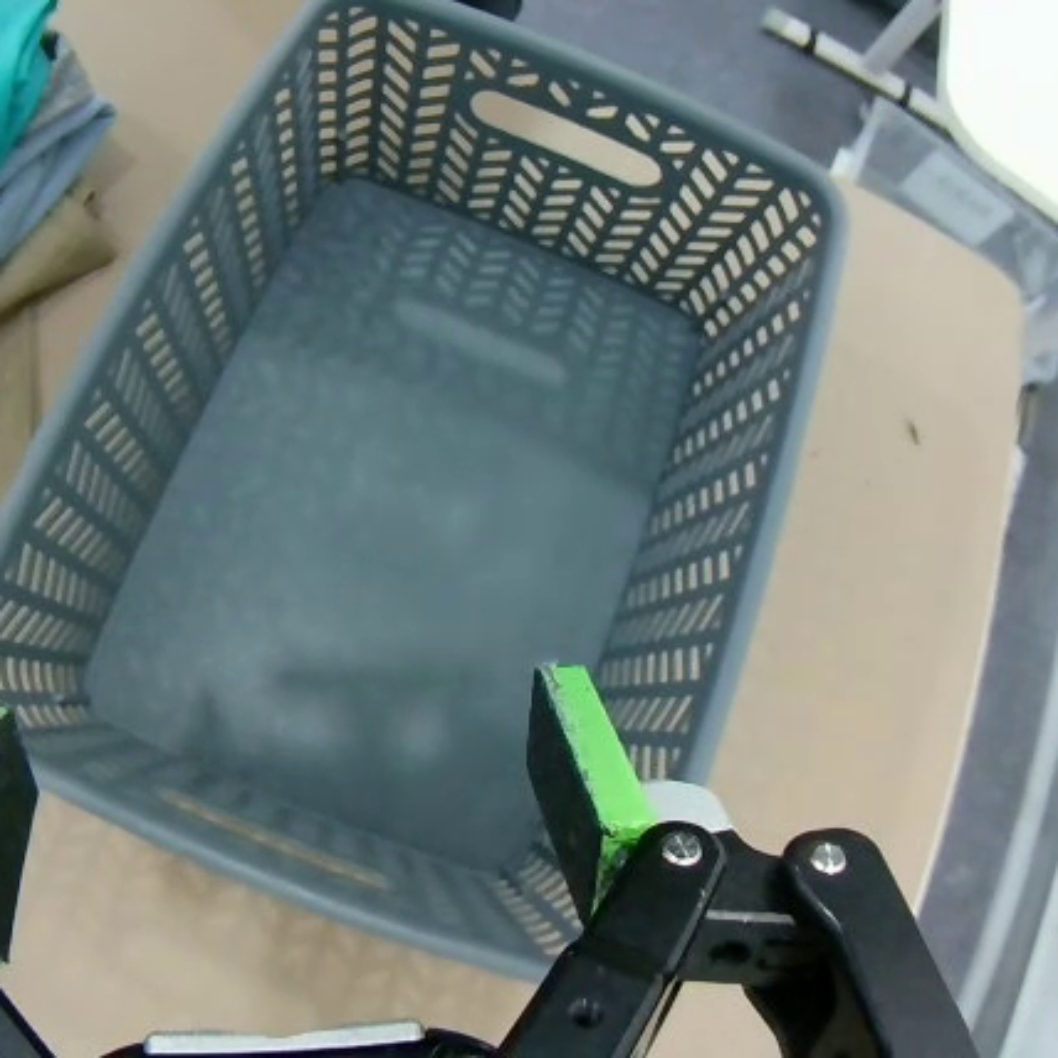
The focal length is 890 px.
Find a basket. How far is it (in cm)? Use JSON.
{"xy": [428, 416], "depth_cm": 40.7}
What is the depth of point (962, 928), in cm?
124.7
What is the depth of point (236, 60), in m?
0.45
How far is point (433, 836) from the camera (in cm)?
36.0
